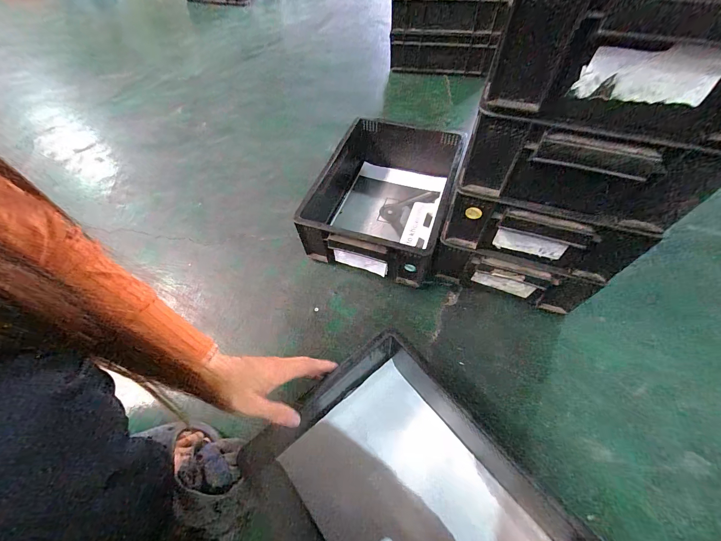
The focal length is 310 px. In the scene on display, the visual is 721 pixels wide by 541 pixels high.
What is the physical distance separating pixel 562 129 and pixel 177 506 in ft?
1.970

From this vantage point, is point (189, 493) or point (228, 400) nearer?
point (228, 400)

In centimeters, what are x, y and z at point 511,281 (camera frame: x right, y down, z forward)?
(25.6, 1.8, 53.5)

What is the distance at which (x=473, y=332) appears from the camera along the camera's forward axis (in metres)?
0.552

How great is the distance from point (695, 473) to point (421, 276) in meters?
0.458

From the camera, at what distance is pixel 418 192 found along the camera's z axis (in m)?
0.735

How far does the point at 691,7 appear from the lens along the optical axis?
0.226 m

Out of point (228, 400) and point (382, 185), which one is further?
point (382, 185)

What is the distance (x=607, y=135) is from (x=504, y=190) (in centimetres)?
11.1

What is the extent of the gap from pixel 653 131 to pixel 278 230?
0.592 meters

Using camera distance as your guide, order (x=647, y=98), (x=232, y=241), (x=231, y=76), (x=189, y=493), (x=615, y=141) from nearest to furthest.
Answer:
(x=647, y=98) < (x=615, y=141) < (x=189, y=493) < (x=232, y=241) < (x=231, y=76)

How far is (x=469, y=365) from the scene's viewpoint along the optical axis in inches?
20.44

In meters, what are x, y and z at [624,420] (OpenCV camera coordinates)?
(0.389, 0.220, 0.464)

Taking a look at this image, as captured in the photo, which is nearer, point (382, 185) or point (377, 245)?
point (377, 245)

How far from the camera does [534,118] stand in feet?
1.032

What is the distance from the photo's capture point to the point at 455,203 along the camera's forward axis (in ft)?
1.457

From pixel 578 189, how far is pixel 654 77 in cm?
11.9

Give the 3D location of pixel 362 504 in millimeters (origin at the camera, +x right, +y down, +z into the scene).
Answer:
(2, 308, 415)

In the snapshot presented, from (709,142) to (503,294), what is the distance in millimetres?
344

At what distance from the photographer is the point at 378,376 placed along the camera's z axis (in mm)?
478

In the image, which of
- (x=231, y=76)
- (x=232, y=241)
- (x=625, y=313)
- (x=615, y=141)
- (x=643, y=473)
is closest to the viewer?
(x=615, y=141)

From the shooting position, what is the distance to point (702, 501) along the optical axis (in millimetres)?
405

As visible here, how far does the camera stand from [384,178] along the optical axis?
2.528 feet
